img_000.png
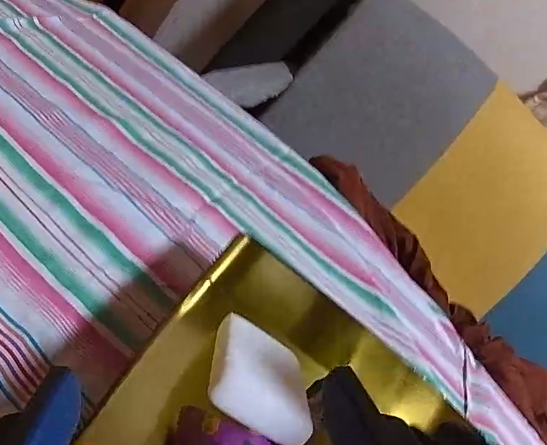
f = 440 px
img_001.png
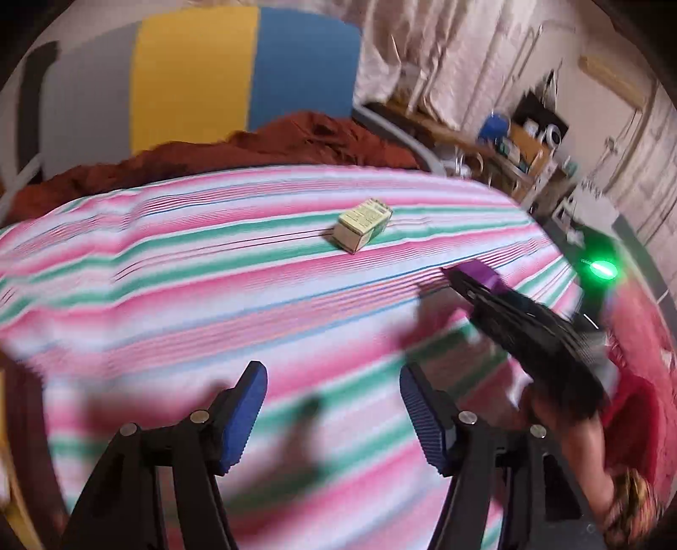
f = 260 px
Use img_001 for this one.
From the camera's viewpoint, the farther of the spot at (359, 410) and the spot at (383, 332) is the spot at (383, 332).
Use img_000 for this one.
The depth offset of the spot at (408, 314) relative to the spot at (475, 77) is -47.1 cm.
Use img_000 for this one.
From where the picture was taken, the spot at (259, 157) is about 50.2 cm away.
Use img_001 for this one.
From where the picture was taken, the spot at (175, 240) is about 21.0 cm away.
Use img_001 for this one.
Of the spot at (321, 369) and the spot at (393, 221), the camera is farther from the spot at (393, 221).
